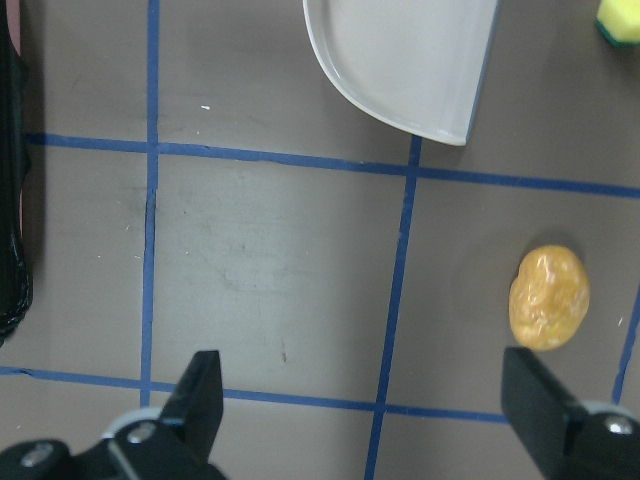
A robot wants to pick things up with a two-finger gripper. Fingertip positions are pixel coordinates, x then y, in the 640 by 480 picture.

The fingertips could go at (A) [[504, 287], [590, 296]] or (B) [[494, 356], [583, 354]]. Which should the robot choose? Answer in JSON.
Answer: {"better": "A", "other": "misses"}

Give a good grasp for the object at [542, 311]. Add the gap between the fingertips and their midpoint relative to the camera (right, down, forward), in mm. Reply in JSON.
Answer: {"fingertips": [[500, 295], [591, 296]], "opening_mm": 84, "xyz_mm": [199, 53, 427]}

